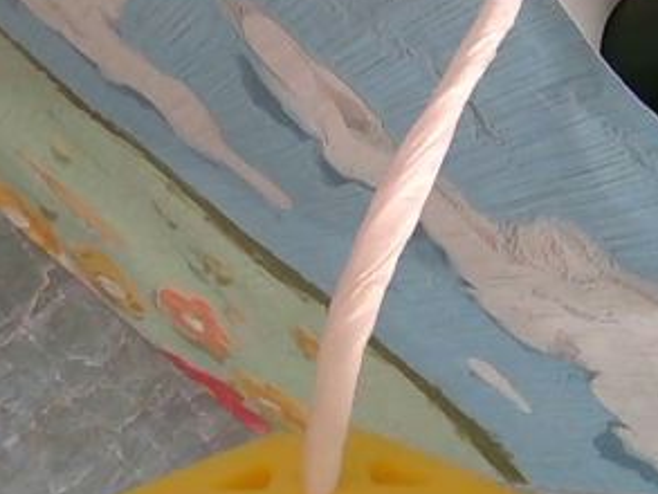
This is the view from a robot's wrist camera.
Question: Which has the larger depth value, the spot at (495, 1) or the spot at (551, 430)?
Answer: Probably the spot at (551, 430).

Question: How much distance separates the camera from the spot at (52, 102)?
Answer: I'd say 19.5 centimeters.

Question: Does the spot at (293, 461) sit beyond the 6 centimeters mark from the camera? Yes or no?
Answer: Yes.

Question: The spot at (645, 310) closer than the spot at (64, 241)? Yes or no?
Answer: Yes.

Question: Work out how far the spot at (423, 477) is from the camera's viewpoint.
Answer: I'd estimate 8.2 centimeters.

